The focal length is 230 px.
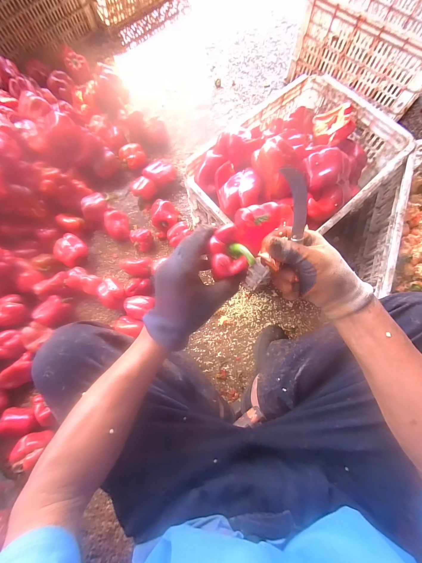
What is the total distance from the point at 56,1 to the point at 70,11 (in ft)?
0.178

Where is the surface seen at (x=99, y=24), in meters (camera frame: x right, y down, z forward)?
(-0.515, -1.188, 1.050)

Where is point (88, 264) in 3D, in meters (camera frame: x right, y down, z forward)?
(-0.421, -0.060, 0.783)

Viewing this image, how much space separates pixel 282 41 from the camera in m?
0.985

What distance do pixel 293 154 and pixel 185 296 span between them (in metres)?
0.426

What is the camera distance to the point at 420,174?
23.36 inches

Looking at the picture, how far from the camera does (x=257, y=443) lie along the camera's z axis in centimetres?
36.6

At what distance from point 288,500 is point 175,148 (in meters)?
1.027

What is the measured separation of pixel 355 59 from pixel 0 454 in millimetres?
1652

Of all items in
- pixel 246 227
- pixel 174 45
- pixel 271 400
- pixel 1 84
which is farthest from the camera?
pixel 174 45

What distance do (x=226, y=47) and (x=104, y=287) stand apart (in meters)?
1.163

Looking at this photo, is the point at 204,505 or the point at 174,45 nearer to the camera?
the point at 204,505

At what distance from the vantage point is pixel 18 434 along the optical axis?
660mm

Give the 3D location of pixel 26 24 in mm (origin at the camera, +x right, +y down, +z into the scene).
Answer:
(-730, -1020, 902)

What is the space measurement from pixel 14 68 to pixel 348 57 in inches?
48.53

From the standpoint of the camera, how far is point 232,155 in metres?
0.537

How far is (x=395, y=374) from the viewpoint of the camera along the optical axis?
0.277 m

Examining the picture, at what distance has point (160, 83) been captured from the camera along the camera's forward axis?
3.147 feet

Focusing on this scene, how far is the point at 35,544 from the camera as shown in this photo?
0.220 metres

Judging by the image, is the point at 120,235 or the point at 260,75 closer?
the point at 120,235

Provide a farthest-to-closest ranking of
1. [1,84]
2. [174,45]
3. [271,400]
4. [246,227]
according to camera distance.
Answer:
[174,45], [1,84], [271,400], [246,227]

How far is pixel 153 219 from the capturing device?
73.1 centimetres

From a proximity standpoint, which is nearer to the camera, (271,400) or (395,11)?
(271,400)
